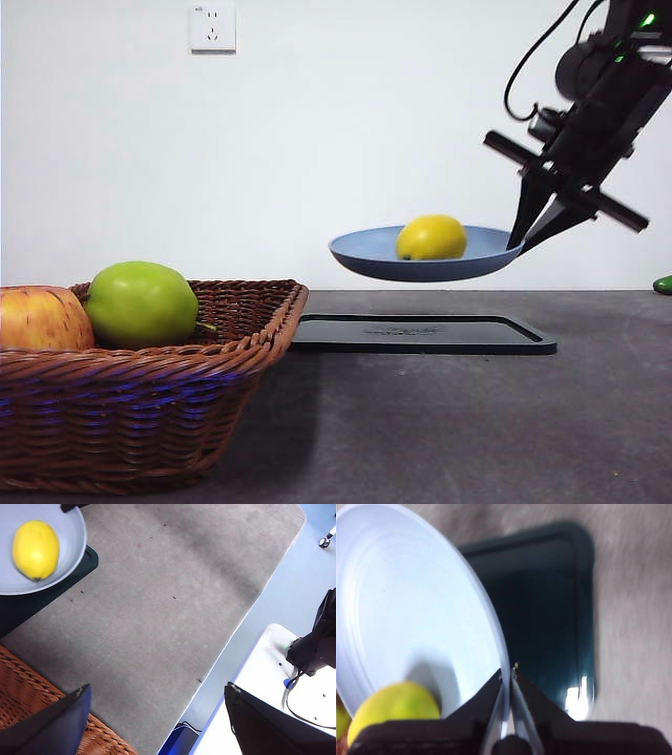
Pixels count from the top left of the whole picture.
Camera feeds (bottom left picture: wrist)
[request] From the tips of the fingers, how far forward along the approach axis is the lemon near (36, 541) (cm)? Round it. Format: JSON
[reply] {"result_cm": 29}
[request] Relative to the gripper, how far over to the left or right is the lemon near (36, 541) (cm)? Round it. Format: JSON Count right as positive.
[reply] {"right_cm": -18}
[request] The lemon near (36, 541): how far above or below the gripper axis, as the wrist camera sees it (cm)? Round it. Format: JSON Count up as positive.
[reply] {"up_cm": 7}
